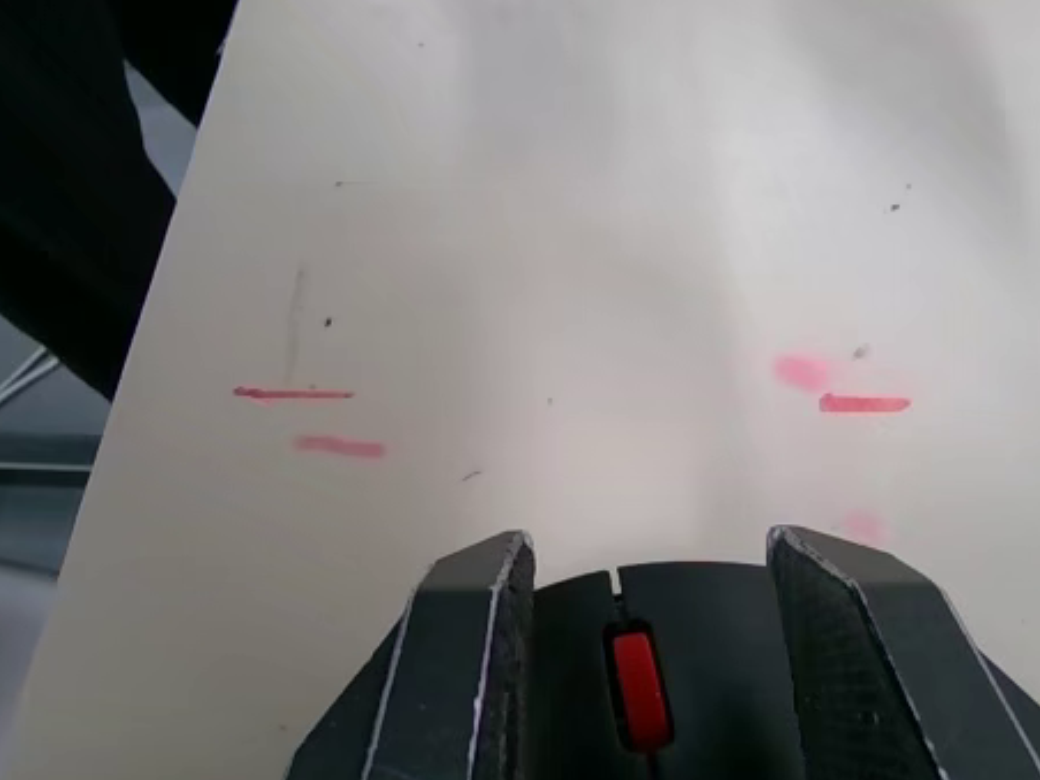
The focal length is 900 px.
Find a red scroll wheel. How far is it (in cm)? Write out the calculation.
Position in the image: (631, 684)
Edge pixels: (628, 632), (653, 754)
Span in the image = √((653 − 628)² + (754 − 632)²) = 125 px
Actual span ≈ 1.4 cm
Depth = focal length × actual span ÷ span in the image = 900 × 1.4 ÷ 125 = 10.1 cm
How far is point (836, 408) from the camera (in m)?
0.143
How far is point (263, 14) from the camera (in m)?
0.202
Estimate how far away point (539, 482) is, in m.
0.142
